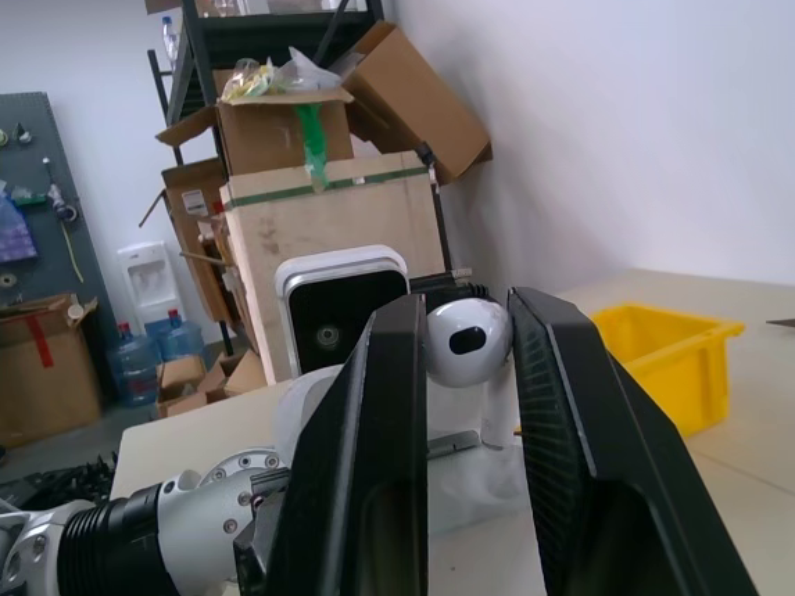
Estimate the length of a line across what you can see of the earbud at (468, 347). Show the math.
Real span ≈ 1.5 cm
Edge pixels: (468, 298), (468, 386)
Span in the image = 386 - 298 = 88 px
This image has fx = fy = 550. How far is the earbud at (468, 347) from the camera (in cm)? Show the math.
Depth = focal length × real span / span in the image = 550 × 1.5 / 88 = 9.4 cm
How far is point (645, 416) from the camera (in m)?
0.065
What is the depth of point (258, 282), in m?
1.019
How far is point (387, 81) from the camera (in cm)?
105.1
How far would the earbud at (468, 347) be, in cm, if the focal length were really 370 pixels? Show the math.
Depth = focal length × real span / span in the image = 370 × 1.5 / 88 = 6.3 cm
